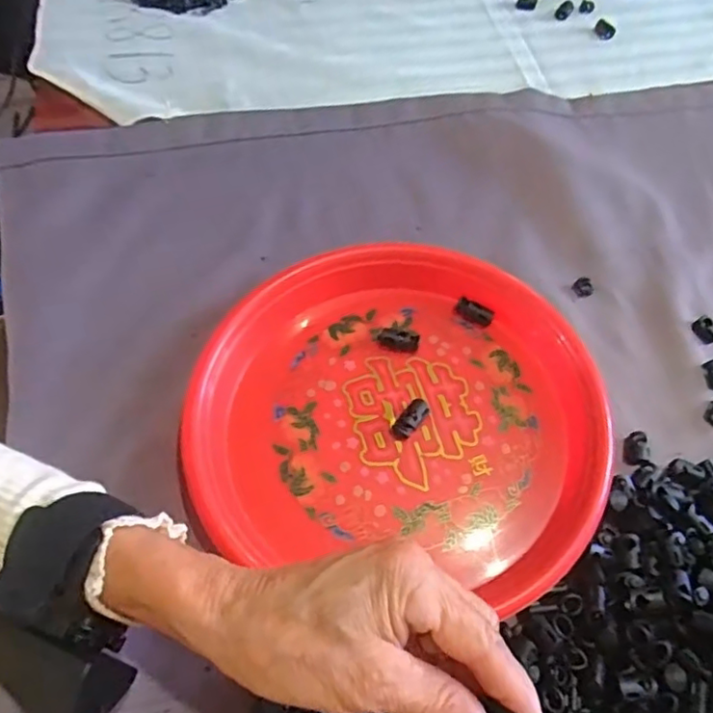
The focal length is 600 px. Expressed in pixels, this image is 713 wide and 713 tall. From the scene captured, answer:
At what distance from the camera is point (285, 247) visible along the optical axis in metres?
0.470

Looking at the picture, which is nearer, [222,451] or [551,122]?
[222,451]

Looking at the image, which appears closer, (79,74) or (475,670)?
(475,670)

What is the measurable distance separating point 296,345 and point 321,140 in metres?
0.206

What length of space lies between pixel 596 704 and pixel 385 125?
46.1 cm

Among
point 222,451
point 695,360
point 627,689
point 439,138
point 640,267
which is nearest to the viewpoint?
point 627,689

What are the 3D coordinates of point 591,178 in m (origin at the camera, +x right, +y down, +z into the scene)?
(0.195, -0.147, 0.492)

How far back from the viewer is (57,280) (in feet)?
1.470

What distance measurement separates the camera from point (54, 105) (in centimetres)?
56.7

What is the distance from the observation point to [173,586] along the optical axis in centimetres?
22.4

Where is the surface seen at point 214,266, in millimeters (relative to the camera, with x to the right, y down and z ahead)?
(-106, -67, 464)

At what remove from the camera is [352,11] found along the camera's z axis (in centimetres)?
63.0

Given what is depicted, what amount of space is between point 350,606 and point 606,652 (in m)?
0.178

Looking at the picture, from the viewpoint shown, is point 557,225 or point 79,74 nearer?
point 557,225

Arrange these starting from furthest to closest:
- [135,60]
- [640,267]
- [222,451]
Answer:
[135,60] → [640,267] → [222,451]

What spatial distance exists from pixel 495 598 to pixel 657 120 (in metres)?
0.459

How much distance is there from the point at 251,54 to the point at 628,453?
19.32 inches

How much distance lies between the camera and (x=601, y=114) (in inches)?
21.42

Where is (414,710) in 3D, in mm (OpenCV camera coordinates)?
(21, 125, 206)

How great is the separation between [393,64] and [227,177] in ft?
0.679

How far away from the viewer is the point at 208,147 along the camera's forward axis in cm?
51.9

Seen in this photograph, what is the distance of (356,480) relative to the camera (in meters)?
0.370

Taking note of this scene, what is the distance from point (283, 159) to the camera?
1.681ft
